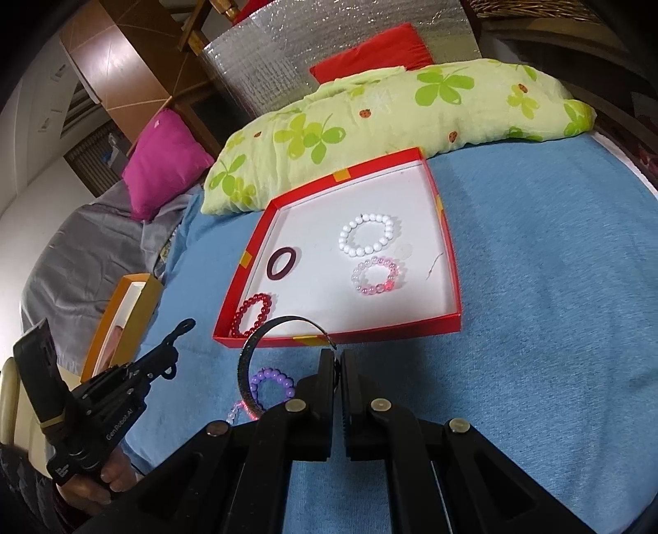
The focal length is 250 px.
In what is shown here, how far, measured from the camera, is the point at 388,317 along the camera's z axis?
0.214 meters

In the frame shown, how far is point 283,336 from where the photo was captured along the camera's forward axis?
0.244 metres

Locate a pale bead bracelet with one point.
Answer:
(239, 411)

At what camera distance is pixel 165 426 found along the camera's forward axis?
269 mm

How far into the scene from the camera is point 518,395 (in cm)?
12.9

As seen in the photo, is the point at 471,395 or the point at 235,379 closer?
the point at 471,395

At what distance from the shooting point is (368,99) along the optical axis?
0.329 meters

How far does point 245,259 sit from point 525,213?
365 millimetres

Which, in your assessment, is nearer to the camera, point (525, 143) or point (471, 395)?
point (471, 395)

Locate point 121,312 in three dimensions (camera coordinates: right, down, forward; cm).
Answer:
(-58.8, 6.5, 51.7)

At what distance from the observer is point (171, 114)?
624 millimetres

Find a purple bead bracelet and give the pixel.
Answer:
(274, 382)

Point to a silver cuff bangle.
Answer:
(263, 329)

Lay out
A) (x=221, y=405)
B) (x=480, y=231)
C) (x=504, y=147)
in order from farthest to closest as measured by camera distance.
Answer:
(x=504, y=147) > (x=221, y=405) > (x=480, y=231)

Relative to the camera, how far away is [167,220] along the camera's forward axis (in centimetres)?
66.8

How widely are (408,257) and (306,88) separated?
94.0 centimetres

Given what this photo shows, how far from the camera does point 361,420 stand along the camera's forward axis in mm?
79

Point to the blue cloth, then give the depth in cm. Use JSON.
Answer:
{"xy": [535, 329], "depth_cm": 14.6}

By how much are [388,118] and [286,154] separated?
0.653ft

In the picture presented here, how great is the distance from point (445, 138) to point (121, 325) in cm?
82.1

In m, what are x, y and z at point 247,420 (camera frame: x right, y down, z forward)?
(-0.088, 0.133, 0.223)
